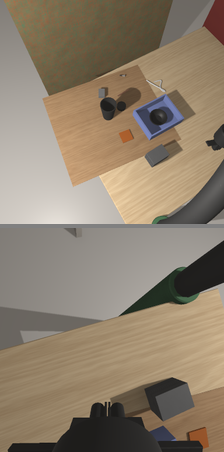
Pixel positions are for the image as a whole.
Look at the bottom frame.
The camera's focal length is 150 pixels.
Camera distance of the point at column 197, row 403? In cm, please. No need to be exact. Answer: 39 cm
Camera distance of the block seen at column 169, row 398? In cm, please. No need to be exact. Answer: 31 cm
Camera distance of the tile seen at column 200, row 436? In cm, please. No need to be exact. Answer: 38 cm
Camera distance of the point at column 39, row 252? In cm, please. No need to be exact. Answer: 118 cm
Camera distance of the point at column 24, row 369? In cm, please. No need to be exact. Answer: 32 cm
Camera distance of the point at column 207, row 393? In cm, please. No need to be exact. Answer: 40 cm
